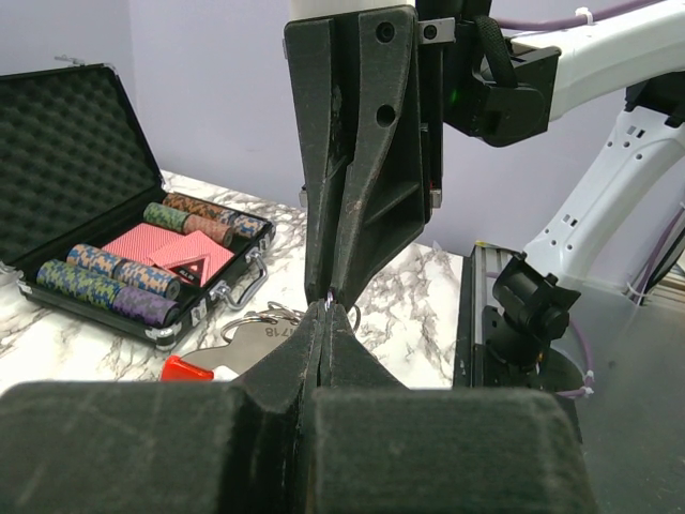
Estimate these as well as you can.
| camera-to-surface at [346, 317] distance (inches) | 5.2 |
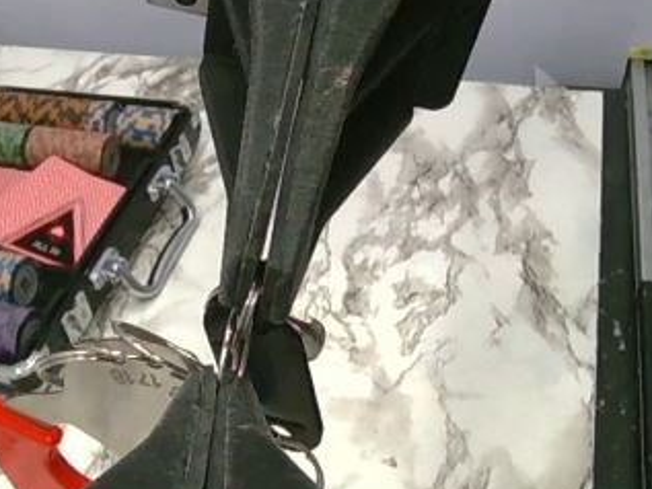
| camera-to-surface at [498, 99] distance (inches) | 28.7 |
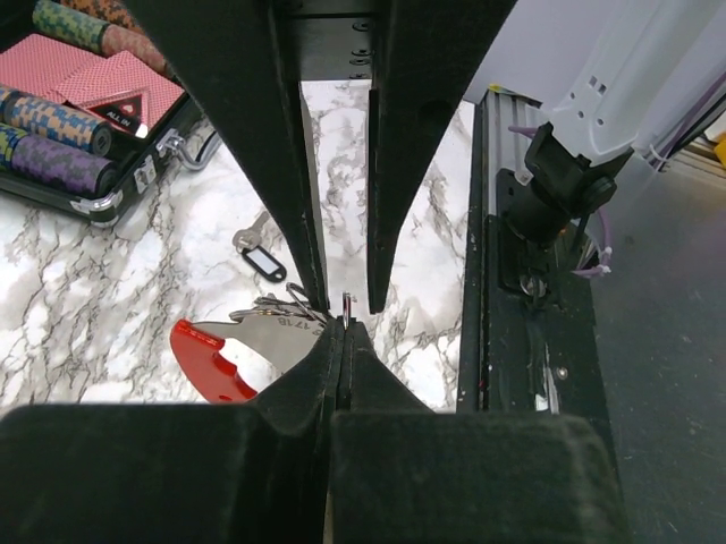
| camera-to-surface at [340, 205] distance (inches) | 18.7 |
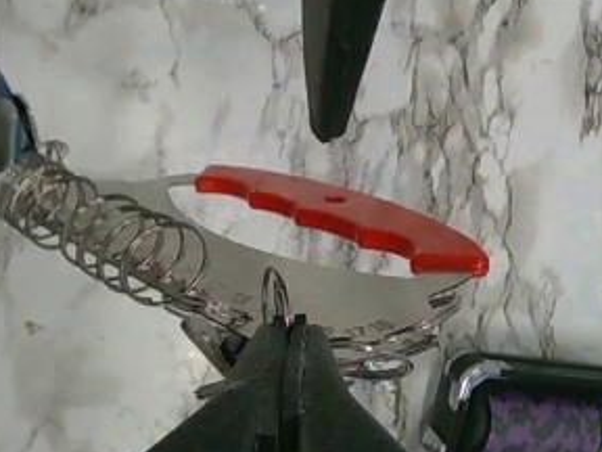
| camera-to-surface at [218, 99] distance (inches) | 15.6 |
